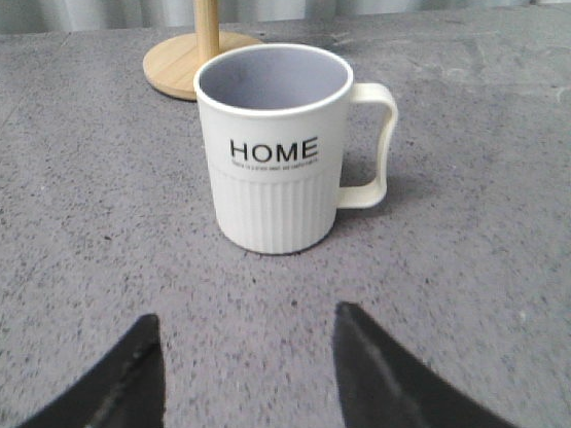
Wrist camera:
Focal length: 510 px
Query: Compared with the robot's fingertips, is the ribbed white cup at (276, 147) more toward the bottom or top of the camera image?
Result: The ribbed white cup at (276, 147) is closer to the top edge than the robot's fingertips.
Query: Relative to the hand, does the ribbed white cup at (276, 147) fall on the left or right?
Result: For the ribbed white cup at (276, 147), it's right.
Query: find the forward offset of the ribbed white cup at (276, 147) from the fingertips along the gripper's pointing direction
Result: Approx. 14.7 centimetres.
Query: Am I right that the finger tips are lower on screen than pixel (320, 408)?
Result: No.
